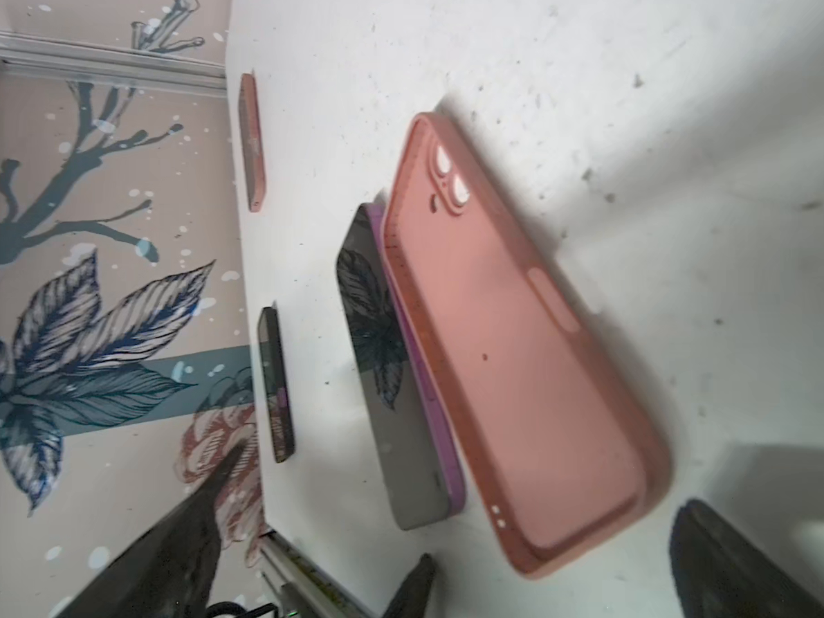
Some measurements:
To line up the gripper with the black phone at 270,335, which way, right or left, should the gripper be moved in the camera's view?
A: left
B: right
A
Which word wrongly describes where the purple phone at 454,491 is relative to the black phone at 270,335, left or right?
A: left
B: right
A
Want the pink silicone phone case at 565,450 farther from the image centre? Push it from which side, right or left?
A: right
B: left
B
